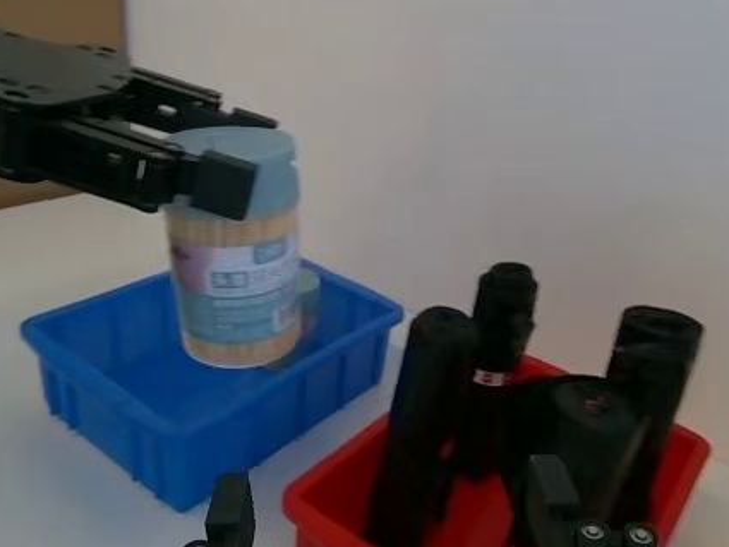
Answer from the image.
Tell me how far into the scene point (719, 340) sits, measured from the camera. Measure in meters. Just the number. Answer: 0.516
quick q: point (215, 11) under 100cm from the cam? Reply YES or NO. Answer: YES
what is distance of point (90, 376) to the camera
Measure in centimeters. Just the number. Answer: 43.1
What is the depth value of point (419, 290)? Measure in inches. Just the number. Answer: 27.3
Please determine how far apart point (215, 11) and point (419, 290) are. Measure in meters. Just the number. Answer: 0.389
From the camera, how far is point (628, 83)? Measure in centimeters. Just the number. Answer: 50.4
